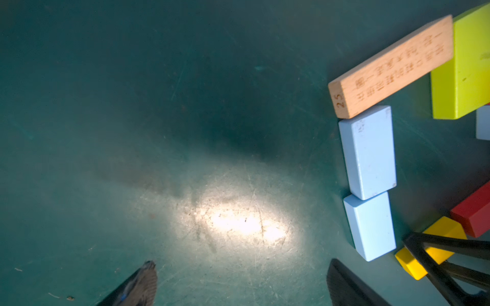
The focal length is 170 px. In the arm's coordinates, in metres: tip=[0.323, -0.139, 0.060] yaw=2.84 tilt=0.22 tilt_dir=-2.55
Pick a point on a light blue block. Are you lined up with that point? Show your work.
Light blue block: pixel (366, 132)
Going straight down, the gripper lands at: (235, 209)
Error right in the picture ≈ 0.089 m
Error up in the picture ≈ 0.057 m
Picture right, in the arm's axes = (cos(yaw), sin(yaw)) = (cos(2.84), sin(2.84)) = (-0.955, 0.297)
Picture up, in the arm's axes = (-sin(yaw), cos(yaw)) = (-0.297, -0.955)
Move = error right × picture right + error up × picture up = 0.089 × (-0.955, 0.297) + 0.057 × (-0.297, -0.955) = (-0.102, -0.028) m
Goal = tip + move = (0.323, -0.139) + (-0.102, -0.028) = (0.221, -0.167) m
Length of the move = √((-0.102)² + (-0.028)²) = 0.106 m
Lined up (within 0.02 m)? 0.106 ≥ 0.02, so no
